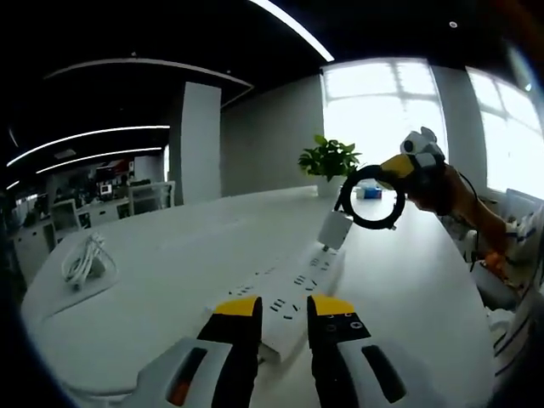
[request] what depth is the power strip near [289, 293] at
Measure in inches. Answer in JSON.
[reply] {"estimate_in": 6.7}
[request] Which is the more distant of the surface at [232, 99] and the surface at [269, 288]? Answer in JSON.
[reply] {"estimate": "surface at [232, 99]"}
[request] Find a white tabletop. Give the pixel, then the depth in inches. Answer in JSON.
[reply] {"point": [170, 255], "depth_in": 11.6}
